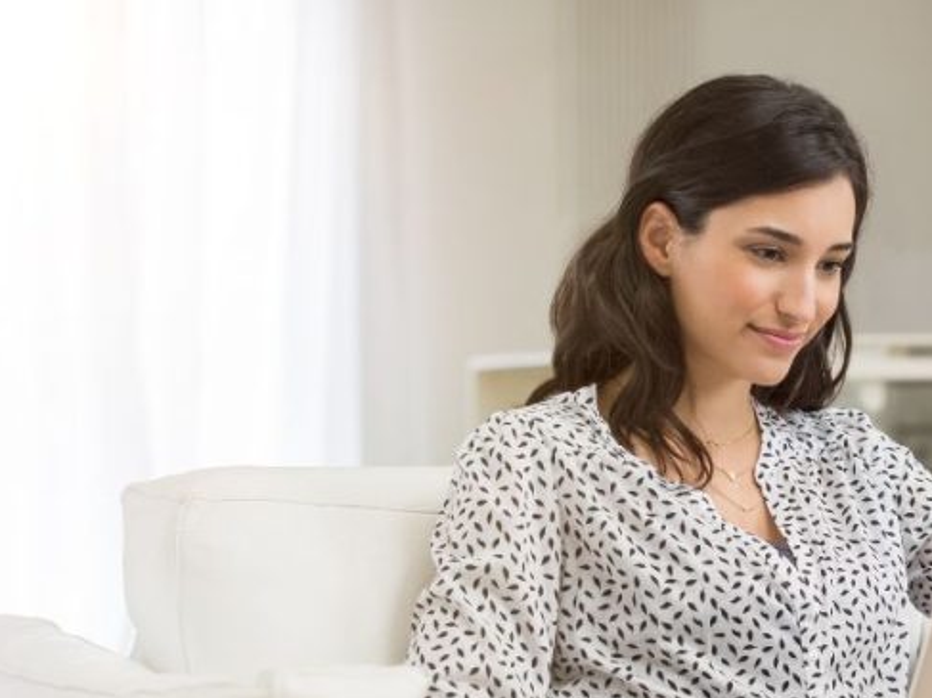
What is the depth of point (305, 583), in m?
1.896
